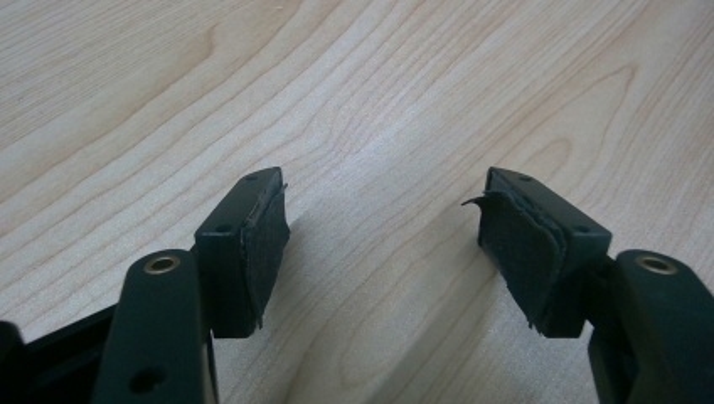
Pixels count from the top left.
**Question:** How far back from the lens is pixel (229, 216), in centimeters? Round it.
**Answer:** 7 cm

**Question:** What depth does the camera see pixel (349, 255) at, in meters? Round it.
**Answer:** 0.10 m

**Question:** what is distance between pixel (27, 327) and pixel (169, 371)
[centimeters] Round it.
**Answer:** 8 cm

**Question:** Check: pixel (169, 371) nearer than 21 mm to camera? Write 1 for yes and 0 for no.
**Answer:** 0

